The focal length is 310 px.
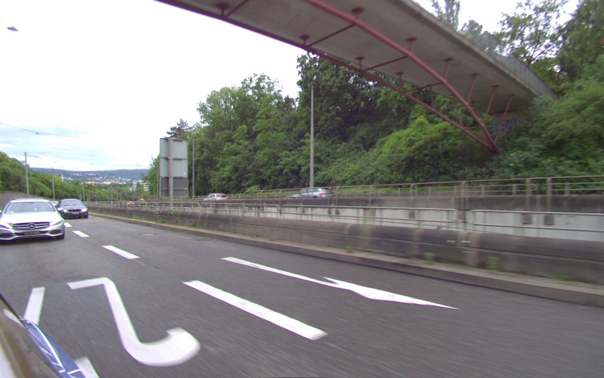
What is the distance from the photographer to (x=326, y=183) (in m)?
34.2

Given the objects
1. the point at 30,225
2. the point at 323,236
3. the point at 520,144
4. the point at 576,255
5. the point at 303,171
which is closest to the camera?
the point at 576,255

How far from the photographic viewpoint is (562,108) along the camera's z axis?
63.8ft

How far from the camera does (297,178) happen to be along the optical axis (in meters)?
38.0

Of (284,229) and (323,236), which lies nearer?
(323,236)

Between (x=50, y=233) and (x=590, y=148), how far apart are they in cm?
2682

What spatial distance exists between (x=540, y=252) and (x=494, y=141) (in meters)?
20.7

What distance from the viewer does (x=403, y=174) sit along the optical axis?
86.4 feet

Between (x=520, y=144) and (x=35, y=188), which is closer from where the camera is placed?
(x=520, y=144)

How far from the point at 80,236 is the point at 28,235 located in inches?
71.6

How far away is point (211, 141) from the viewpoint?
6354cm

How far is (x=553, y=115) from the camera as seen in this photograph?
19977 mm

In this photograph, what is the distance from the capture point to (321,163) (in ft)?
119

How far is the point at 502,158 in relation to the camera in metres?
21.9

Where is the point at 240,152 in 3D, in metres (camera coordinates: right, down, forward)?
(-8.02, -4.78, 43.94)

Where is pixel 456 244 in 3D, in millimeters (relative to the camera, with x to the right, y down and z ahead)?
(2975, 1025, 5850)

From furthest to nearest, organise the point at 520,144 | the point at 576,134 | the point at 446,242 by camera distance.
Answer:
the point at 520,144
the point at 576,134
the point at 446,242

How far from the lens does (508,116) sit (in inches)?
1039

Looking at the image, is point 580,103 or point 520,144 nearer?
point 580,103

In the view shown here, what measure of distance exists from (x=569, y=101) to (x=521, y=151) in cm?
400

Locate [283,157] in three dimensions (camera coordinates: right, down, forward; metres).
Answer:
(-1.68, -3.70, 39.59)

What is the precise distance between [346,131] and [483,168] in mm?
17830

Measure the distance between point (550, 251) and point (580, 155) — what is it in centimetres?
1896
